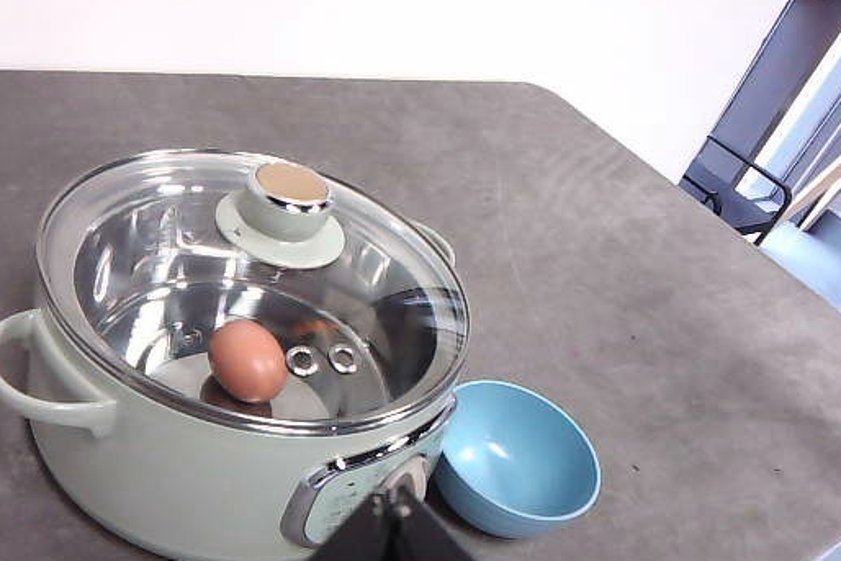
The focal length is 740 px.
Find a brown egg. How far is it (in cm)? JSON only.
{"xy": [244, 352], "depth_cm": 43.9}
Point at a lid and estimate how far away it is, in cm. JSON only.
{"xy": [166, 246], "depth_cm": 46.9}
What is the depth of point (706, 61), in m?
1.47
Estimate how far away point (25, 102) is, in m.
0.71
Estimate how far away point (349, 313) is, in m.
0.52
